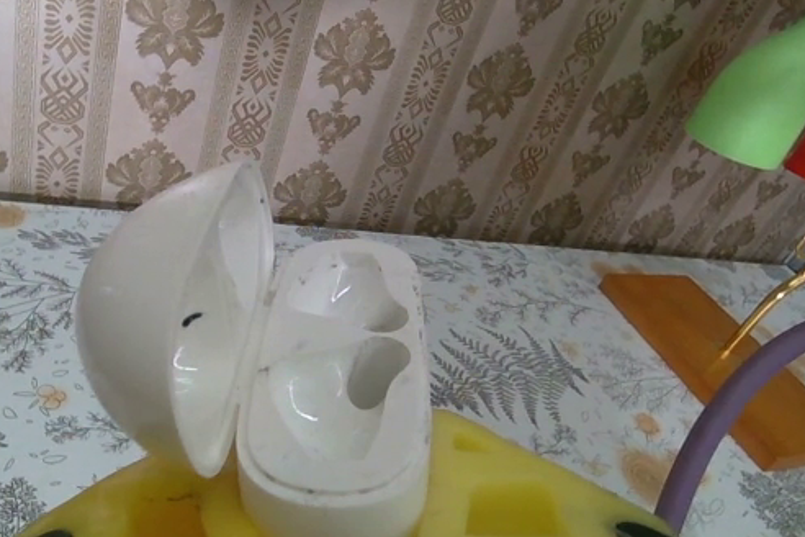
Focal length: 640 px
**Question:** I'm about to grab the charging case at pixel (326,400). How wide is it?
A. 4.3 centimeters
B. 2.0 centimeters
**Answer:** A.

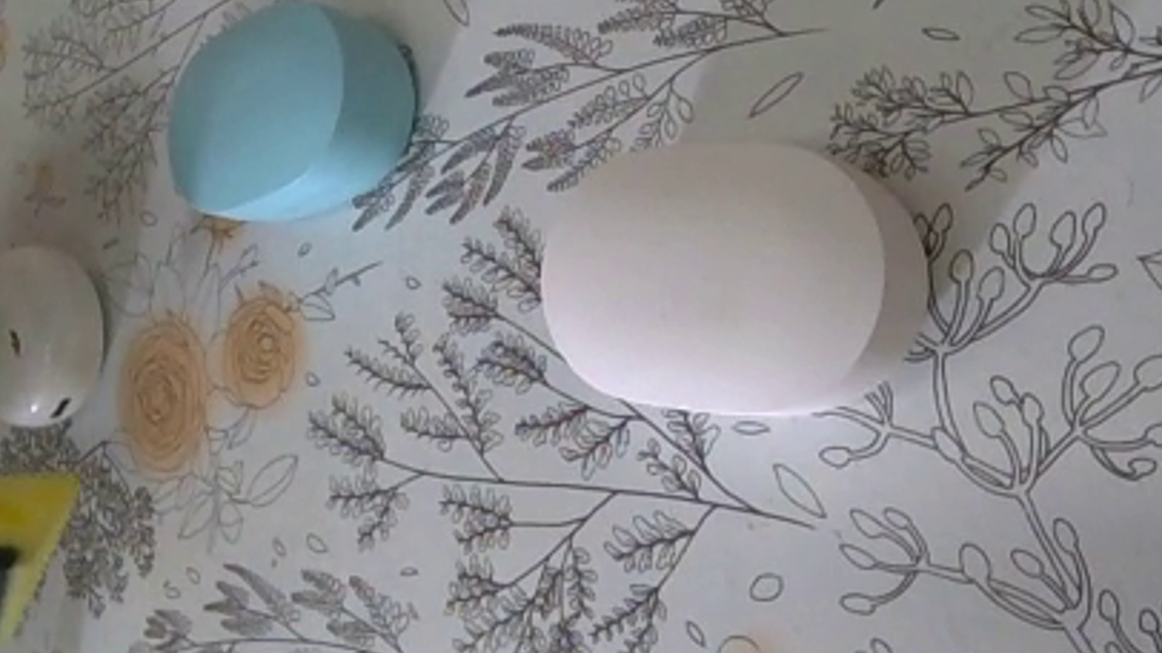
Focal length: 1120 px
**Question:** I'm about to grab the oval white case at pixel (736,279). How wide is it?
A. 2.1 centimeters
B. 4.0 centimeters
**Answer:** B.

